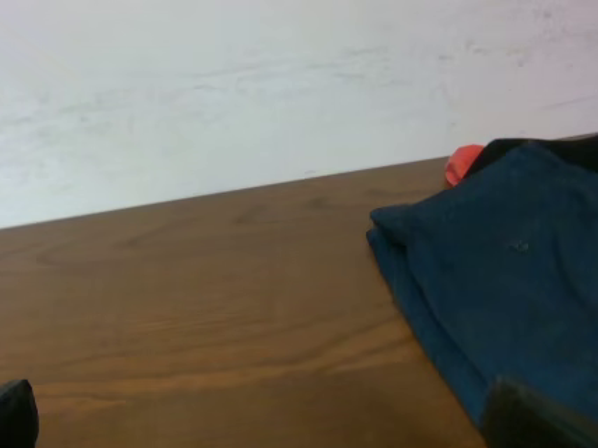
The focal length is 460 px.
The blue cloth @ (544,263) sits thirty-seven centimetres from the gripper's fingertips.
